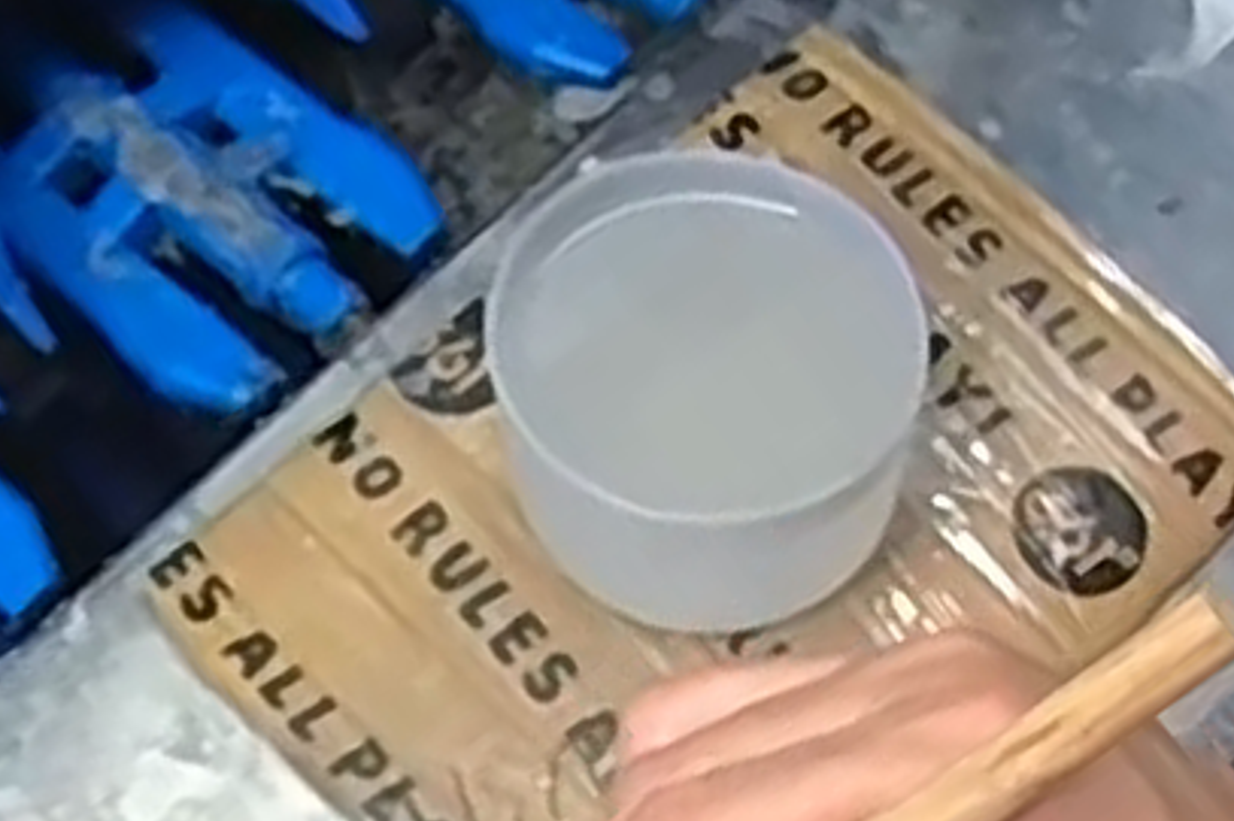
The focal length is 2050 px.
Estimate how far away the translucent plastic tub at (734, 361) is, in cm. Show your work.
Edges: (707, 148), (707, 634)
True size ≈ 11.1 cm
Apparent size = 634 − 148 = 486 px
Distance from the camera = focal length × true size / apparent size = 2050 × 11.1 / 486 = 46.8 cm
